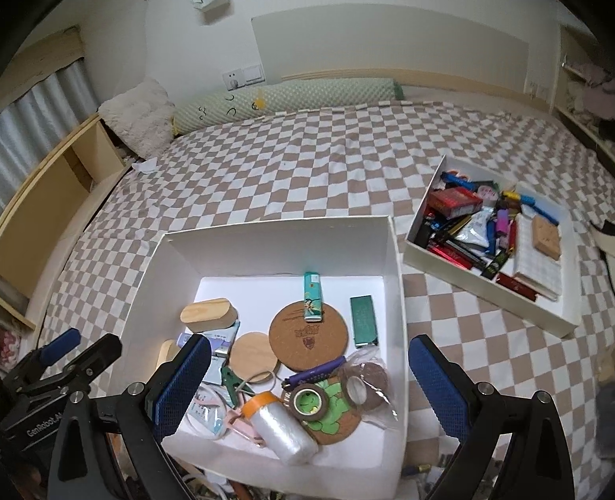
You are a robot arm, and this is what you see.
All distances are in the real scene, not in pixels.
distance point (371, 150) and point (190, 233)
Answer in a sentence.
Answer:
Measured point to point, point (371, 150) and point (190, 233) are 416 millimetres apart.
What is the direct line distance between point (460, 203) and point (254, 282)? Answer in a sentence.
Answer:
The real-world distance between point (460, 203) and point (254, 282) is approximately 327 millimetres.
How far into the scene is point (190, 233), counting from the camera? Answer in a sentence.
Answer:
Point (190, 233) lies at roughly 293 millimetres from the camera.
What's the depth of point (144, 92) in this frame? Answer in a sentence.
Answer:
The camera is separated from point (144, 92) by 639 millimetres.
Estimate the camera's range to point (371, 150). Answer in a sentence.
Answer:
Relative to the camera, point (371, 150) sits at a depth of 507 millimetres.
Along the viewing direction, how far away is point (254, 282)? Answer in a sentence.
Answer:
The distance from the camera to point (254, 282) is 349 millimetres.
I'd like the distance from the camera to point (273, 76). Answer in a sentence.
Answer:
Point (273, 76) has a depth from the camera of 755 millimetres.
